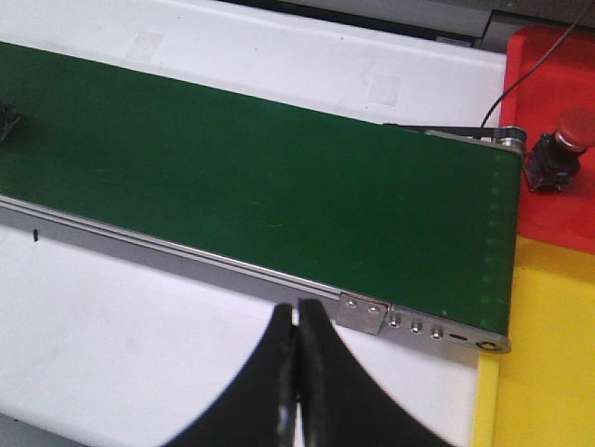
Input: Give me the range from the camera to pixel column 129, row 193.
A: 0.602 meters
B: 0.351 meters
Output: B
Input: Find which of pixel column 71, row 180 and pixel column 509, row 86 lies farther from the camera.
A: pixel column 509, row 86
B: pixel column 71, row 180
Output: A
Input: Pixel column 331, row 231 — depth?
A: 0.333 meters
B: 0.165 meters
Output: A
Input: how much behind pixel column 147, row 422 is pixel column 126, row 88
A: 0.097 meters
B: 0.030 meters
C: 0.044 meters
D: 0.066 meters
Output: D
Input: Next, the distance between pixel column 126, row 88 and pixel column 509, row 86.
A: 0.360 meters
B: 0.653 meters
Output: A
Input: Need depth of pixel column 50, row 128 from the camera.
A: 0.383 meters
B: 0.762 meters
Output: A
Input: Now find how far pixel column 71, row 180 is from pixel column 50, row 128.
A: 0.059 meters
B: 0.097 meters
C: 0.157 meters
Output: A
